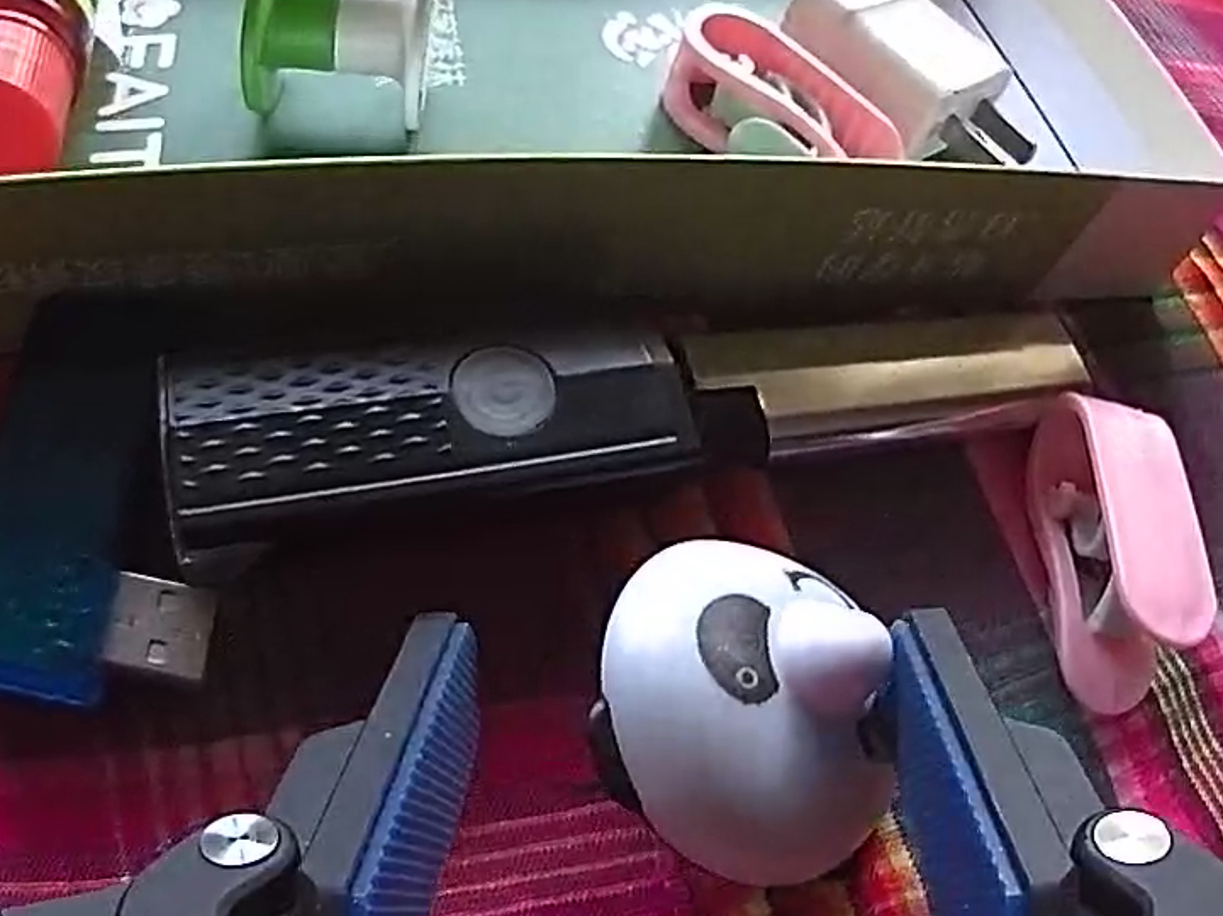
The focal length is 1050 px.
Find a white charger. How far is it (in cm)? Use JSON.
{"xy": [899, 48], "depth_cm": 19.7}
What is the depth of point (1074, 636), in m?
0.14
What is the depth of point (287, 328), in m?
0.13
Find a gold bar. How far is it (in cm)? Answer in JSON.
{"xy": [899, 368], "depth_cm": 16.2}
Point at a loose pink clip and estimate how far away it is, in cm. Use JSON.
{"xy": [1127, 538], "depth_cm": 13.7}
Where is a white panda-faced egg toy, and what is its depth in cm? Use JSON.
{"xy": [743, 709], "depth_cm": 11.0}
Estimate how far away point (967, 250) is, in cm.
17.2
